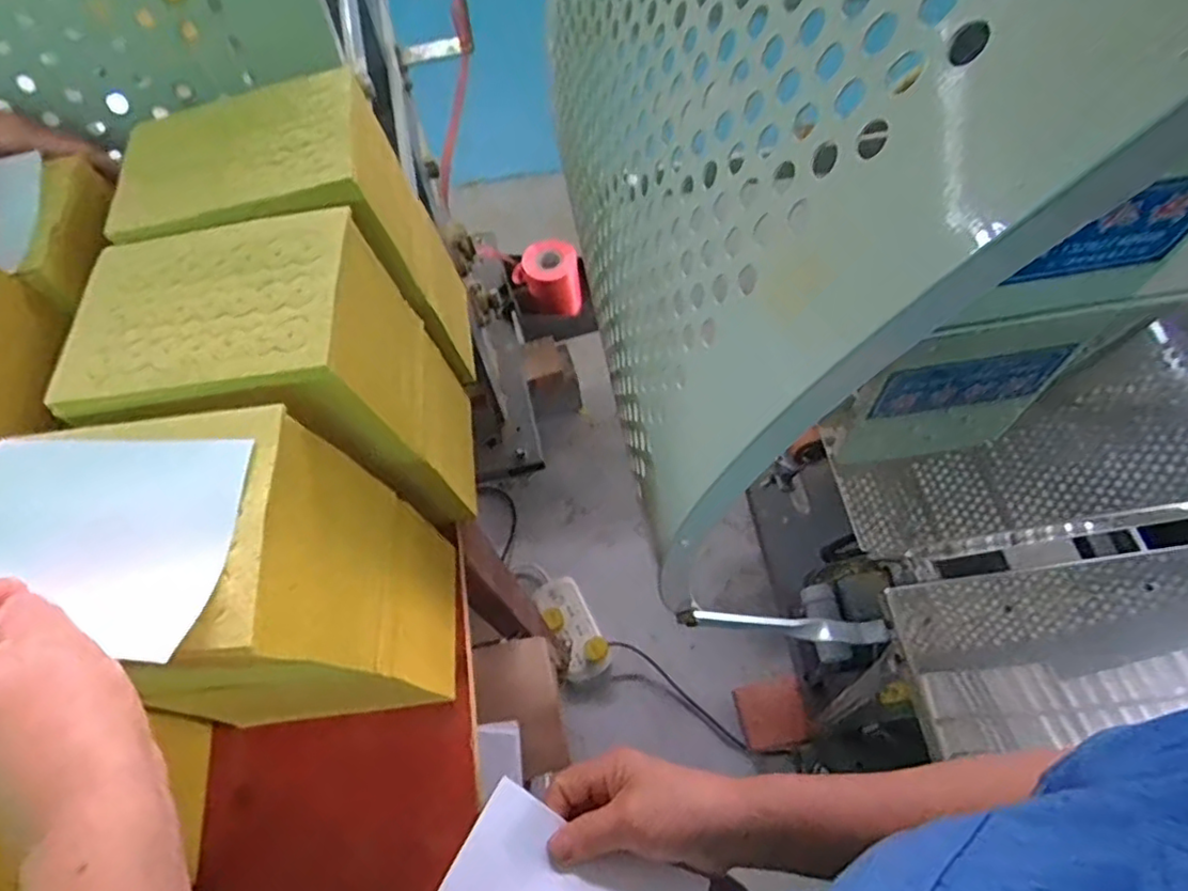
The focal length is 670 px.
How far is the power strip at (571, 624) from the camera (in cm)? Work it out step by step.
Edge pixels: (553, 578), (593, 679)
Actual span ~ 22.6 cm
Span in pixels = sqrt((593 - 553)**2 + (679 - 578)**2) = 109 px
Depth = focal length * actual span / span in pixels = 670 * 22.6 / 109 = 138.9 cm
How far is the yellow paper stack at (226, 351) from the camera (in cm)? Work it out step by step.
Edge pixels: (48, 383), (477, 498)
Actual span ~ 31.2 cm
Span in pixels = sqrt((477 - 48)**2 + (498 - 383)**2) = 444 px
Depth = focal length * actual span / span in pixels = 670 * 31.2 / 444 = 47.1 cm
